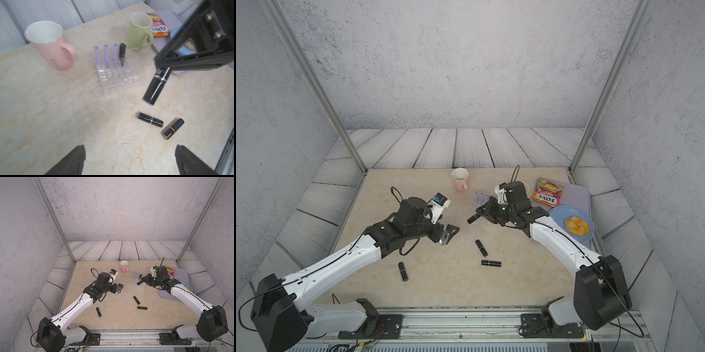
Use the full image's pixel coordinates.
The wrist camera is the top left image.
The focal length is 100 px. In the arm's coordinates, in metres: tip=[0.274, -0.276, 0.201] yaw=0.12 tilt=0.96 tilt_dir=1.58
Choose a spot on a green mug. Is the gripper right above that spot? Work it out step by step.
Green mug: pixel (138, 32)
Where the gripper would land: (117, 147)
Offset right in the image ~ 0.055 m
Offset up in the image ~ 0.329 m
Image right, in the arm's axes = (cos(yaw), sin(yaw)) = (cos(0.12), sin(0.12)) = (0.993, 0.120)
Image up, in the arm's axes = (-sin(yaw), cos(yaw)) = (-0.120, 0.993)
Move = offset right * image right + offset up * image up = 0.055 * (0.993, 0.120) + 0.329 * (-0.120, 0.993) = (0.015, 0.333) m
Goal = tip + move = (0.274, -0.276) + (0.015, 0.333) = (0.289, 0.057) m
Length of the move = sqrt(0.015**2 + 0.333**2) = 0.333 m
Lined up (within 0.02 m)? 0.333 >= 0.02, so no
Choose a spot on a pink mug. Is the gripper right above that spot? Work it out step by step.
Pink mug: pixel (52, 45)
Where the gripper would land: (117, 147)
Offset right in the image ~ -0.174 m
Offset up in the image ~ 0.210 m
Image right, in the arm's axes = (cos(yaw), sin(yaw)) = (cos(0.12), sin(0.12)) = (0.993, 0.120)
Image up, in the arm's axes = (-sin(yaw), cos(yaw)) = (-0.120, 0.993)
Move = offset right * image right + offset up * image up = -0.174 * (0.993, 0.120) + 0.210 * (-0.120, 0.993) = (-0.198, 0.188) m
Goal = tip + move = (0.274, -0.276) + (-0.198, 0.188) = (0.076, -0.088) m
Length of the move = sqrt((-0.198)**2 + 0.188**2) = 0.273 m
Lined up (within 0.02 m)? 0.273 >= 0.02, so no
